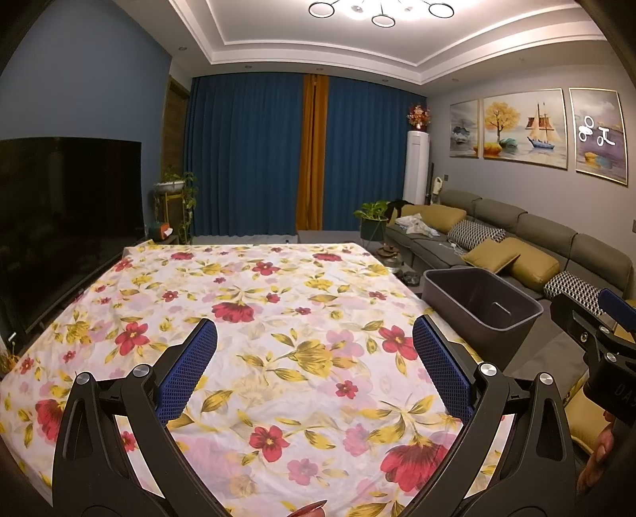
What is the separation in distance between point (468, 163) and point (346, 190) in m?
1.775

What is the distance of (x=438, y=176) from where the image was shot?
3.170 meters

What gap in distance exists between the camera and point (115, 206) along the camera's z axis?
124.1 cm

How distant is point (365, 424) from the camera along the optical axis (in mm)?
209

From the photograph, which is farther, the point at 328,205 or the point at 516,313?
the point at 328,205

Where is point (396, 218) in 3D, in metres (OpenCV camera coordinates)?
(0.962, -0.406, 2.734)

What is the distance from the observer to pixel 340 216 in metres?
3.506

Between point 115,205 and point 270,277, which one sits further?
point 115,205

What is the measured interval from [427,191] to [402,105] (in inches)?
55.94

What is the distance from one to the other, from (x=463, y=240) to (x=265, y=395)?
7.860 ft

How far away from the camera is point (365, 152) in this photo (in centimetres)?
326.0

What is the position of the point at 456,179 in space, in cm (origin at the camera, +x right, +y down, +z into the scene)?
(191.0, -99.2, 277.5)

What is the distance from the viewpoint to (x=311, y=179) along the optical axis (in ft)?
10.750

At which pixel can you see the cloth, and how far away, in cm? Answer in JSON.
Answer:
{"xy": [254, 318], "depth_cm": 38.9}

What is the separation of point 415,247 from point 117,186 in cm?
256.8

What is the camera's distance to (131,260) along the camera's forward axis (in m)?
0.569

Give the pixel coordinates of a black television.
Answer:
[68, 223]

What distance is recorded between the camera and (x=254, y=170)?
3.109m

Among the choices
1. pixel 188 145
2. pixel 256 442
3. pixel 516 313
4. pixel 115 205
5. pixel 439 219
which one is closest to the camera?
pixel 256 442
